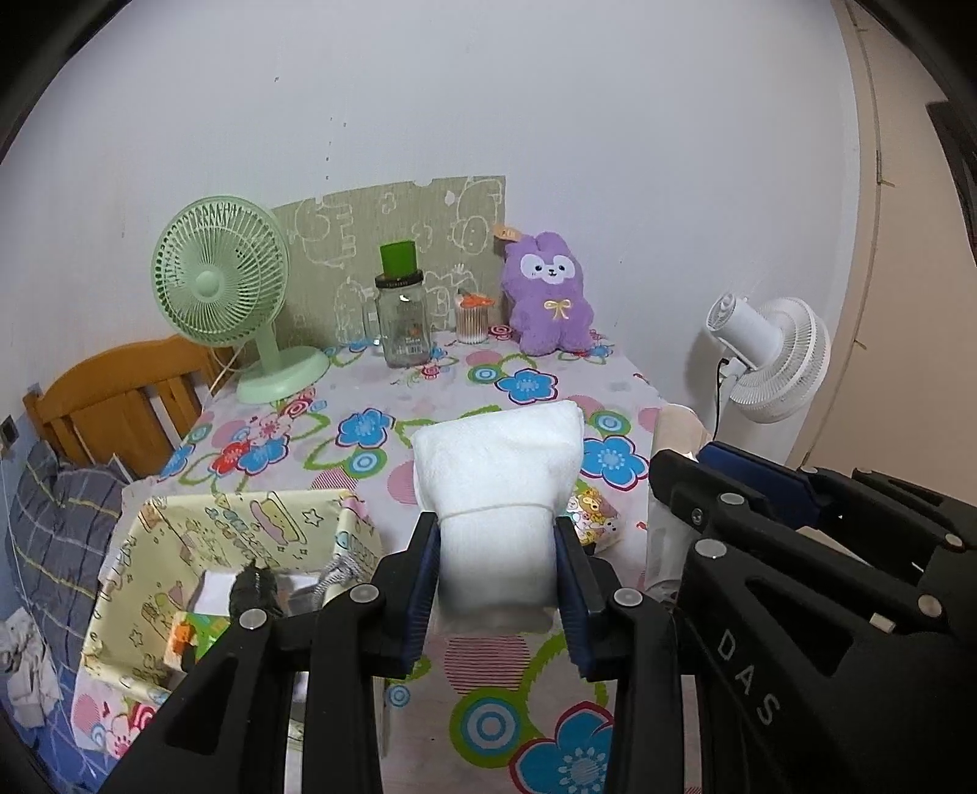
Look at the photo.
(1) Is the open yellow fabric box seen at (243, 520) most distant from the right or left edge of the photo?
A) left B) right
Solution: B)
(2) Which side edge of the frame is the green desk fan seen at (220, 287) farthest from: right or left?
A) right B) left
Solution: A)
(3) If you stuck a marker halfway between the purple plush toy and the green cap seen at (399, 259), which side of the marker would the green cap seen at (399, 259) be on, right or left?
A) left B) right
Solution: A)
(4) Would the horizontal pixel coordinate of the centre be larger than that of the white floor fan seen at (775, 360)?
A) no B) yes
Solution: A)
(5) If a cloth were dragged sideways across the view toward the left, which would be the final one it met, the green cap seen at (399, 259) or the purple plush toy?
A) the green cap B) the purple plush toy
Solution: A)
(6) Measured horizontally, which side edge of the photo is a shorter distance from the open yellow fabric box seen at (243, 520): left or right?
A) left B) right
Solution: A)
